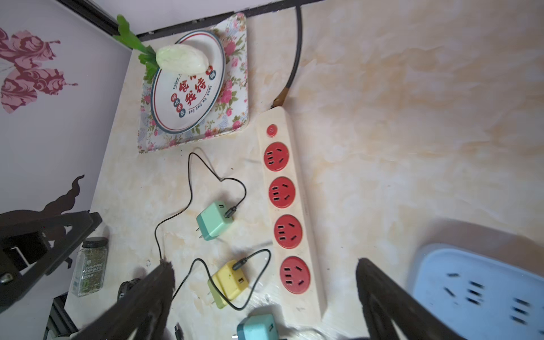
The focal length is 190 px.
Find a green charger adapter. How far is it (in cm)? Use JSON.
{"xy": [214, 220], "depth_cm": 29.4}
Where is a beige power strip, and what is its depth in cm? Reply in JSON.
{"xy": [297, 265], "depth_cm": 22.4}
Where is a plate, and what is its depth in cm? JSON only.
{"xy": [184, 96], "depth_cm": 39.6}
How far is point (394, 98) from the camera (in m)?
0.23
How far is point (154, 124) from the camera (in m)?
0.44
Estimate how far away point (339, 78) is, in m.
0.27
